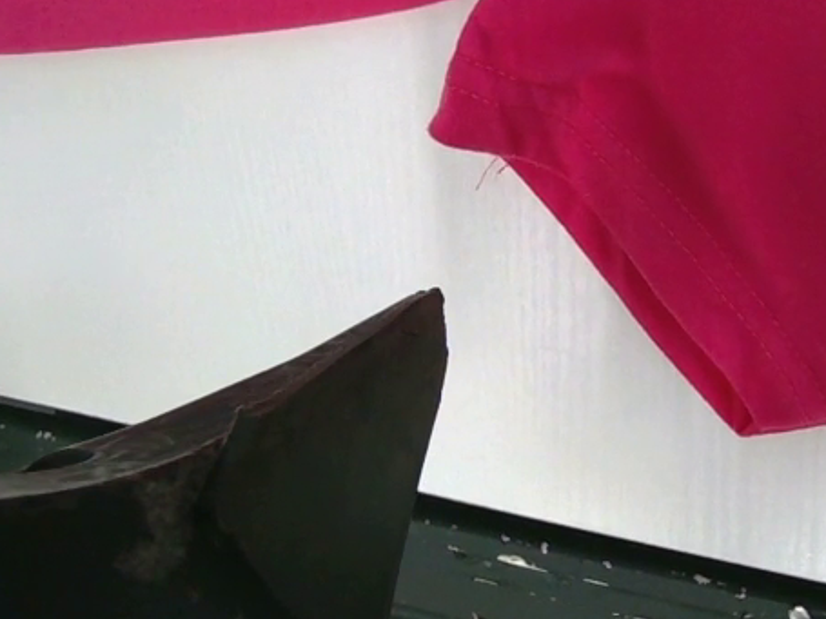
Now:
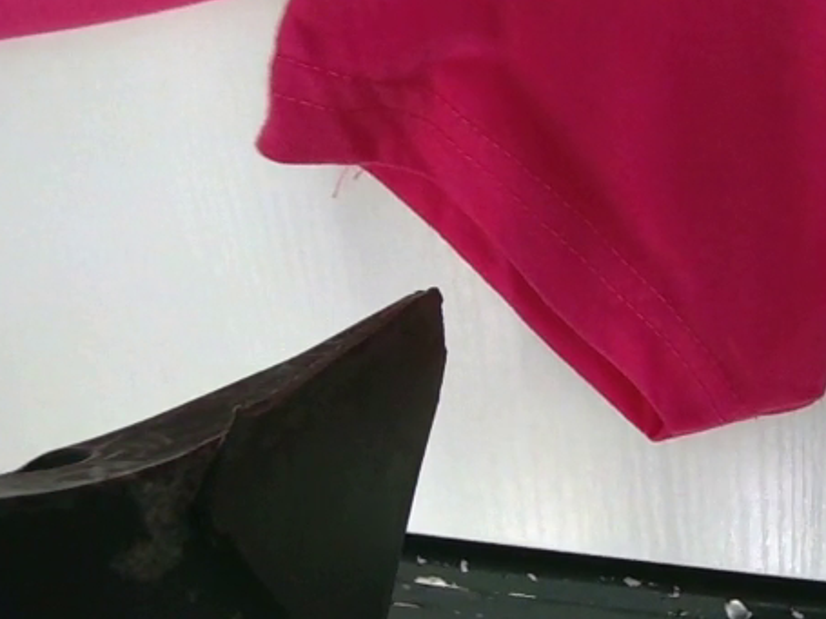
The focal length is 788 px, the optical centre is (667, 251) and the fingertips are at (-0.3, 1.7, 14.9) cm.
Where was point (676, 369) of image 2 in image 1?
[768, 370]
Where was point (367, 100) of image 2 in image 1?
[525, 101]
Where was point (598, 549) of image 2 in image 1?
[671, 542]
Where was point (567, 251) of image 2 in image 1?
[680, 251]
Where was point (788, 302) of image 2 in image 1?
out of view
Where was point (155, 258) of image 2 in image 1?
[314, 233]
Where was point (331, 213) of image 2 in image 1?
[473, 203]
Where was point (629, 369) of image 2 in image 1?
[725, 365]
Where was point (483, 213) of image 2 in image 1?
[608, 211]
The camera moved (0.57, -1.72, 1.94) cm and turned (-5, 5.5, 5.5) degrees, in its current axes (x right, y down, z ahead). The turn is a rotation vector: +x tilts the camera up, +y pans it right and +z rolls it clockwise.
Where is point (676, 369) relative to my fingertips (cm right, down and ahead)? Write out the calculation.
In image 1: (768, 370)
Lens distortion: small
With the camera's turn undone = (768, 370) rotated by (5, -5.5, -5.5) degrees = (699, 293)
Shift in y = 293 - 369 = -76 px
Pixels from centre = 293 - 251 = 42 px
Depth = (focal length × move down - pixels from centre × move ahead) / shift = (788 × (-1.72) - 42 × 1.94) / (-76) = (-1355.36 - 81.48) / (-76) = -1436.84 / (-76) = 18.9 cm
Right of the camera = (x - centre x) × depth / focal length = (676 - 667) × 18.9 / 788 = 0.2 cm
Down from the camera = (y - centre y) × depth / focal length = (369 - 251) × 18.9 / 788 = 2.8 cm
Offset = (right, down, depth) - fingertips = (0.2, 2.8, 18.9) - (-0.3, 1.7, 14.9) = (0.5, 1.1, 4.0) cm
Between the fingers? no
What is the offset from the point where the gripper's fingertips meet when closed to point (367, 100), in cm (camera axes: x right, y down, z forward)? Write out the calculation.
In image 1: (525, 101)
Lens distortion: small
With the camera's turn undone = (525, 101) rotated by (5, -5.5, -5.5) degrees = (424, 43)
Shift in x = 424 - 367 = 57 px
Pixels from centre = 424 - 667 = -243 px
Depth = (focal length × move right - pixels from centre × move ahead) / shift = (788 × 0.57 - (-243) × 1.94) / 57 = (449.16 - (-471.42)) / 57 = 920.58 / 57 = 16.2 cm
Right of the camera = (x - centre x) × depth / focal length = (367 - 667) × 16.2 / 788 = -6.2 cm
Down from the camera = (y - centre y) × depth / focal length = (100 - 251) × 16.2 / 788 = -3.1 cm
Offset = (right, down, depth) - fingertips = (-6.2, -3.1, 16.2) - (-0.3, 1.7, 14.9) = (-5.9, -4.8, 1.3) cm
Between the fingers? no
